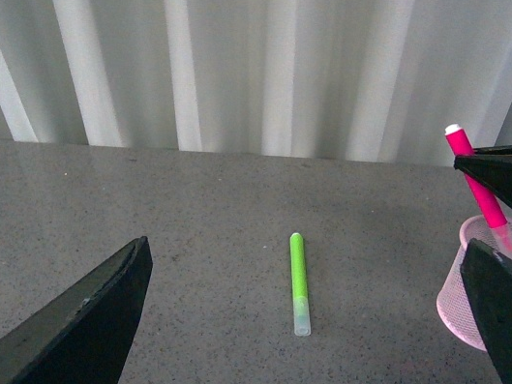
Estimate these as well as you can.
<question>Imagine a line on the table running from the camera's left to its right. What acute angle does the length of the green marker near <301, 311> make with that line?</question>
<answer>88°</answer>
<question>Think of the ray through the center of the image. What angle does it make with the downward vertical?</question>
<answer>55°</answer>
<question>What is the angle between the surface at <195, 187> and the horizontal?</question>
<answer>0°</answer>
